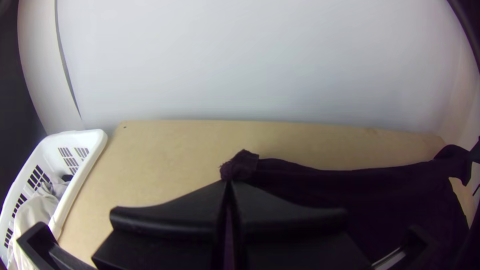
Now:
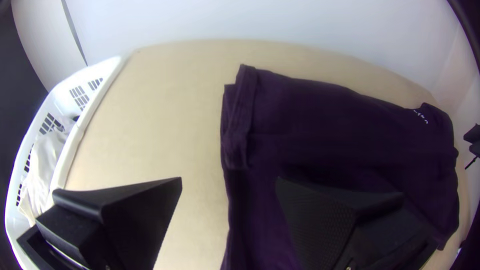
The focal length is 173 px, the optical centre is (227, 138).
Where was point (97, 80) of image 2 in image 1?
[83, 149]
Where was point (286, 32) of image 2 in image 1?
[297, 103]
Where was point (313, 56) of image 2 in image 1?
[330, 140]
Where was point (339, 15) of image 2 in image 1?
[355, 75]
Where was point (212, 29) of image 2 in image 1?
[211, 100]
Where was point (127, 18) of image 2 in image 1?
[117, 76]
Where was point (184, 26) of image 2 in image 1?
[179, 94]
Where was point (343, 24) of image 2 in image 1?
[360, 85]
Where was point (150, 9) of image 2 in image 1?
[141, 69]
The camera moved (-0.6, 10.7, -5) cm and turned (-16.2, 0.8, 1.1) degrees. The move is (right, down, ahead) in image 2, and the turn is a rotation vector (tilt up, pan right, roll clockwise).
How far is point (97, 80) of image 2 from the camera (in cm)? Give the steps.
Match in image 1: (83, 149)
Lens distortion: too large to triangulate
Depth: about 36.6 cm
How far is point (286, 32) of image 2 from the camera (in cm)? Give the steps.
Match in image 1: (297, 103)
Lens distortion: too large to triangulate
Depth: about 41.5 cm
